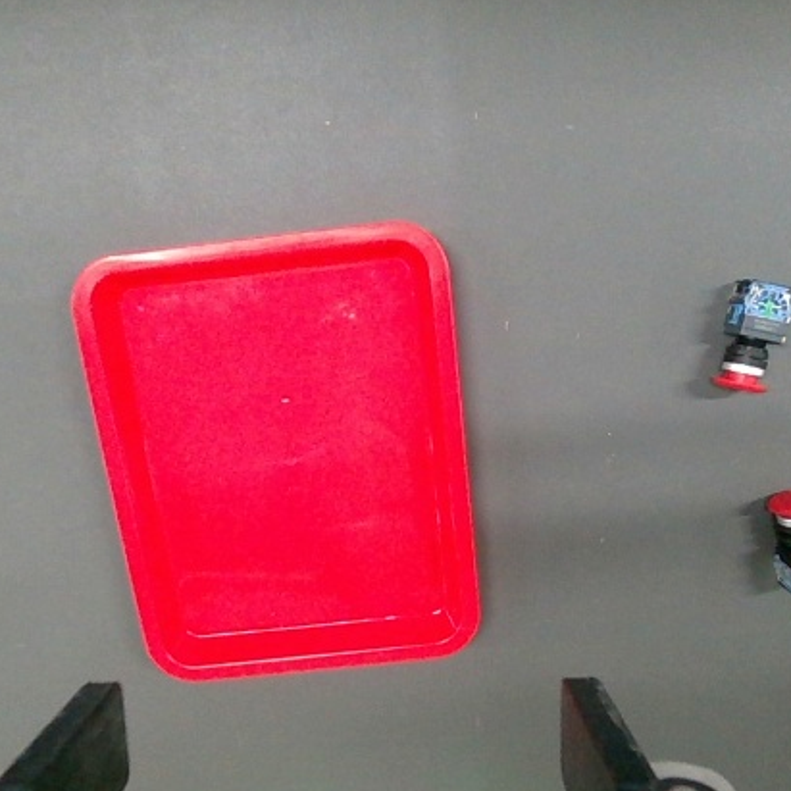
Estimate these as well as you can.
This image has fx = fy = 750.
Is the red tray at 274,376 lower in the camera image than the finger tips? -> No.
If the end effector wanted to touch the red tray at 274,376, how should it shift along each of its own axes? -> 0.079 metres left, then 0.080 metres up, then 0.404 metres forward.
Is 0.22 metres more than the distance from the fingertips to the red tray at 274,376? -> No.
